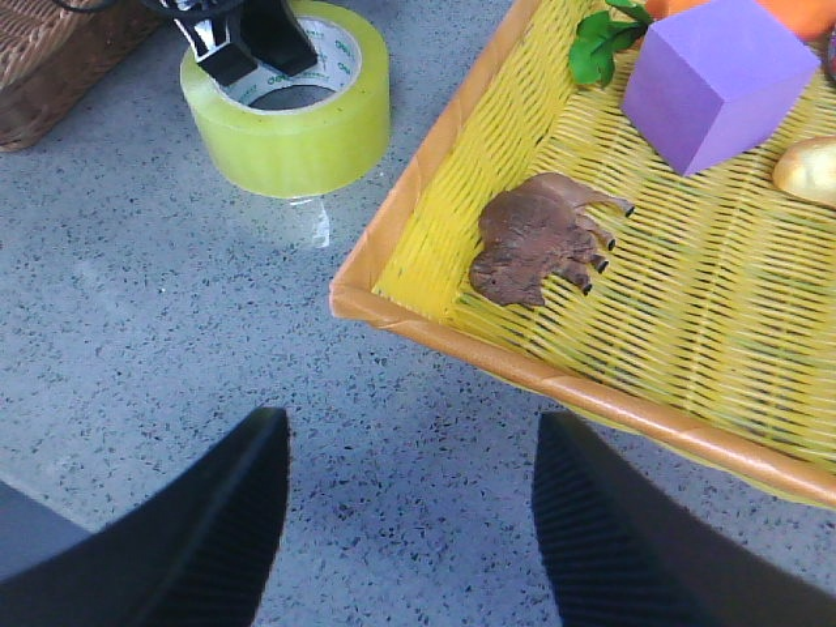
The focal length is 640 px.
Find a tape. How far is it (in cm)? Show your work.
Position in the image: (306, 150)
Edges: (205, 145), (387, 63)
Size in the image = √((387 − 205)² + (145 − 63)²) = 200 px
True size ≈ 10.7 cm
Distance = focal length × true size / size in the image = 640 × 10.7 / 200 = 34.2 cm
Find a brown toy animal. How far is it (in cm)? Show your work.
Position in the image: (536, 227)
Edges: (479, 219), (603, 267)
Size in the image = √((603 − 479)² + (267 − 219)²) = 133 px
True size ≈ 6.1 cm
Distance = focal length × true size / size in the image = 640 × 6.1 / 133 = 29.4 cm
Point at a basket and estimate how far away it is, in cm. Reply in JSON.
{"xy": [56, 51], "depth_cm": 36.3}
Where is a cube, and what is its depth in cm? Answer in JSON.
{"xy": [721, 72], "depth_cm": 30.7}
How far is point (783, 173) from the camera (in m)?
0.33
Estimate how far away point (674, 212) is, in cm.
33.3
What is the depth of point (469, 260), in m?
0.30
